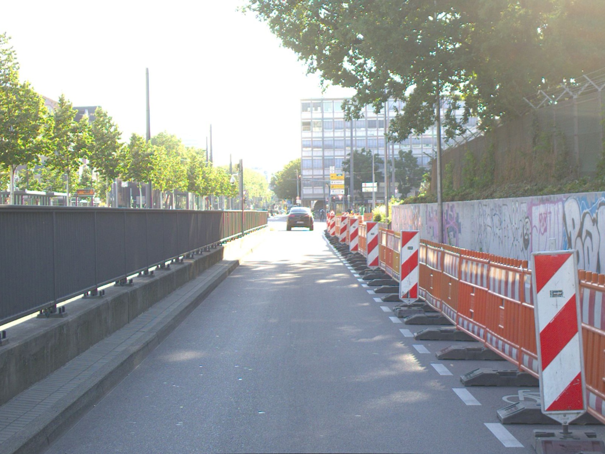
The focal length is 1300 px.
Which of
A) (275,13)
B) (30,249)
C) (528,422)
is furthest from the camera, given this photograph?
(275,13)

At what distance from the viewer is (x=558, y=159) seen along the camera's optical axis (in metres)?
32.5

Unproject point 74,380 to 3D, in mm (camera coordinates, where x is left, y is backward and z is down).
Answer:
(1894, -10776, 1264)

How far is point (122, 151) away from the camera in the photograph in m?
60.5

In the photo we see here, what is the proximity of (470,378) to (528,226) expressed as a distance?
1545 centimetres

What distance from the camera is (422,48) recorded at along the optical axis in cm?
3597

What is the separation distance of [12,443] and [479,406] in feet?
14.0

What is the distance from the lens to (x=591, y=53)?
114 feet

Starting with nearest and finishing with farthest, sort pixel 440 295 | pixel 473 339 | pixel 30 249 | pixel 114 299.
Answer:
pixel 30 249 → pixel 114 299 → pixel 473 339 → pixel 440 295

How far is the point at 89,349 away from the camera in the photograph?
1208cm

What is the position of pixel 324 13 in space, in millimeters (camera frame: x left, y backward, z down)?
(-758, -45502, -7451)

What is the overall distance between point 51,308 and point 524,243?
17.8 meters

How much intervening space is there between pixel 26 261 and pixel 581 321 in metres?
4.53

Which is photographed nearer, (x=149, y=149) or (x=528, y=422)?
(x=528, y=422)

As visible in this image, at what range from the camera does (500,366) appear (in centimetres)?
1355

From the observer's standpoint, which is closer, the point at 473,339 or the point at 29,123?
the point at 473,339

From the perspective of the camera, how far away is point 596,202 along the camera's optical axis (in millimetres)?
20725

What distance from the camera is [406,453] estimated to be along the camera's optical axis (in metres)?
8.46

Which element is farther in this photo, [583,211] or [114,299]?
[583,211]

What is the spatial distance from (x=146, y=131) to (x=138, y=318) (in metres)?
55.5

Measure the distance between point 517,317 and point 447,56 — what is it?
2432 centimetres

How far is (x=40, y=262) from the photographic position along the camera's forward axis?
35.9 ft

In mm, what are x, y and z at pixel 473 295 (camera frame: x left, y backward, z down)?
(-2091, -15776, 829)
